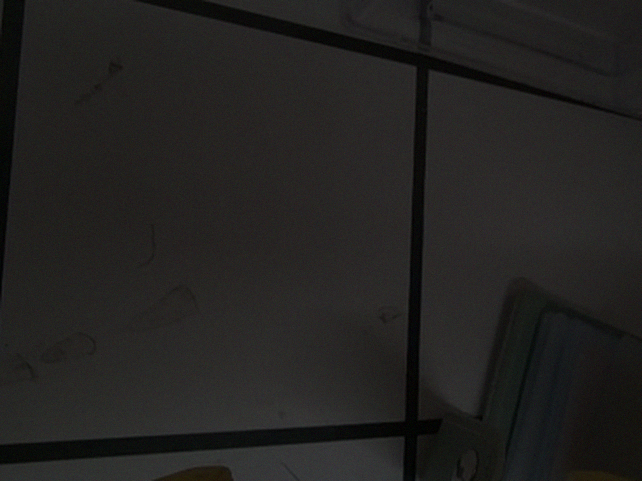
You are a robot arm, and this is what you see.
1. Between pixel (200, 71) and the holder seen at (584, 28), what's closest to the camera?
pixel (200, 71)
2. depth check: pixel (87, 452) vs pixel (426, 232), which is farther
pixel (426, 232)
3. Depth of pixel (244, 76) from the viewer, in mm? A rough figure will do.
approx. 167 mm
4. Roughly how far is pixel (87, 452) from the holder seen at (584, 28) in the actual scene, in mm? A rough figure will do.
approx. 187 mm
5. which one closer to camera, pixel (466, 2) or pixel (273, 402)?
pixel (273, 402)
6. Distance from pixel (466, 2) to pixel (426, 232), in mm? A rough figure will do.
approx. 69 mm
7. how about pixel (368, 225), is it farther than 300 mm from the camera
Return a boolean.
false
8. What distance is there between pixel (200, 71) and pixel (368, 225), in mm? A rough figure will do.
approx. 56 mm
